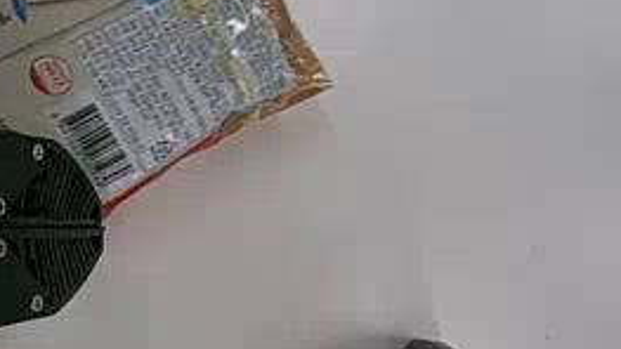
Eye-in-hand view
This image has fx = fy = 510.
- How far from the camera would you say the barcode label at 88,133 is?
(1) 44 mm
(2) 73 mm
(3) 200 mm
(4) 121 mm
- 3
